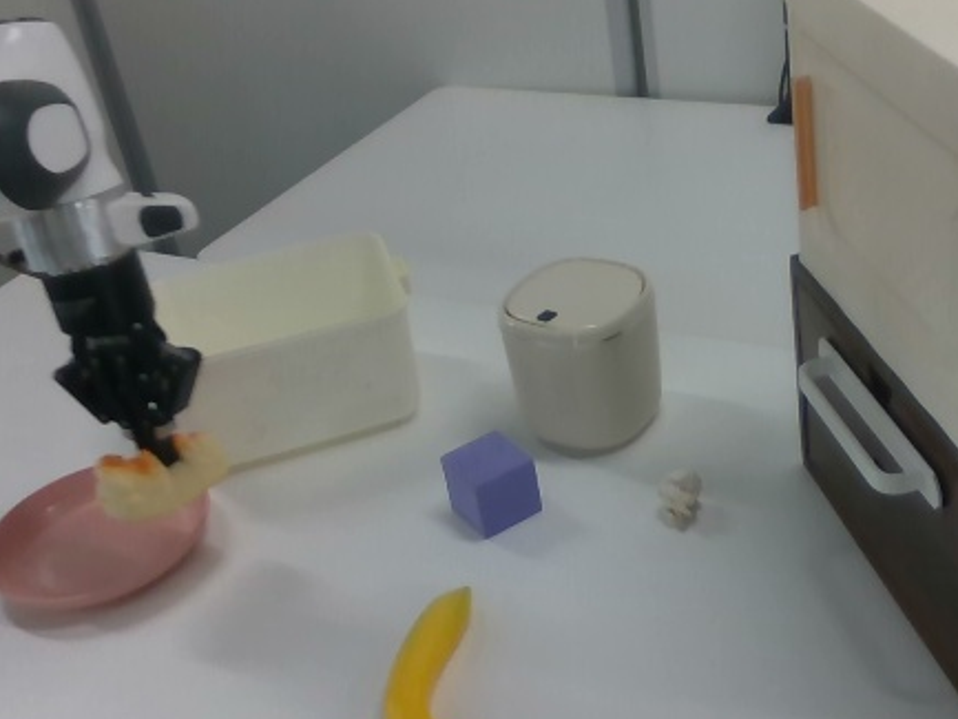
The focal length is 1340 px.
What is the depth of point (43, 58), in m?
0.966
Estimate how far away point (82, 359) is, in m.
1.084
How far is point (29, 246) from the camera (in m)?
1.012
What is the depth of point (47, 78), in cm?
96.5
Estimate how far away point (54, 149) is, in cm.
92.8
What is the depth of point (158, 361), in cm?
107.7
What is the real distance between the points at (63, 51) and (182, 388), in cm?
26.8
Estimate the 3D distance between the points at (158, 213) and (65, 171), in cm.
10.7
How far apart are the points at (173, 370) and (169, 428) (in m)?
0.068
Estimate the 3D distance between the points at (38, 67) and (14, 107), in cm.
7.1
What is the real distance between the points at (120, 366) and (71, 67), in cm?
23.1
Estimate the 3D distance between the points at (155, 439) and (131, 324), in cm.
10.4
